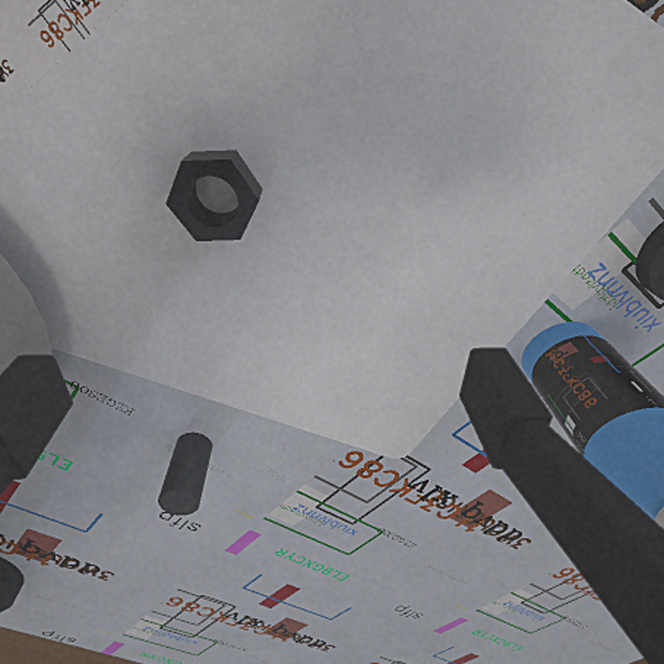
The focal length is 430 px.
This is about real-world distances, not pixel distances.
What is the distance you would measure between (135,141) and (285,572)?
0.41 meters

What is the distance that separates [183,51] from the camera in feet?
0.59

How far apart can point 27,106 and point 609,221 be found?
0.30m

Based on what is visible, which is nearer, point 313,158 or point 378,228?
point 313,158

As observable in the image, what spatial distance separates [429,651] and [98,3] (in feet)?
2.25

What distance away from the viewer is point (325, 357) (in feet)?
0.92

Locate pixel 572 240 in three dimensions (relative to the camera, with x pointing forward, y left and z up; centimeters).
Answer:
(24.3, -13.3, 5.1)

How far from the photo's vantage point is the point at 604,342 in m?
0.26

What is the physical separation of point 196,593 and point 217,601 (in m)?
0.03

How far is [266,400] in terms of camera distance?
298 millimetres

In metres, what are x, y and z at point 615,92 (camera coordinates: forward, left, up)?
(0.202, -0.130, 0.111)

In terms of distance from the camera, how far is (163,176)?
0.21 metres

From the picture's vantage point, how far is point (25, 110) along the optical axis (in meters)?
0.19

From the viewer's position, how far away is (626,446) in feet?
0.68

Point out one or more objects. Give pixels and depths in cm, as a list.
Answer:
- cylinder (186, 474): 28.2 cm
- nut (201, 214): 20.9 cm
- bottle (629, 432): 20.8 cm

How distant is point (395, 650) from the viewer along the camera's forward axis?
541 mm

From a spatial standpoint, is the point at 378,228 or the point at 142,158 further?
the point at 378,228
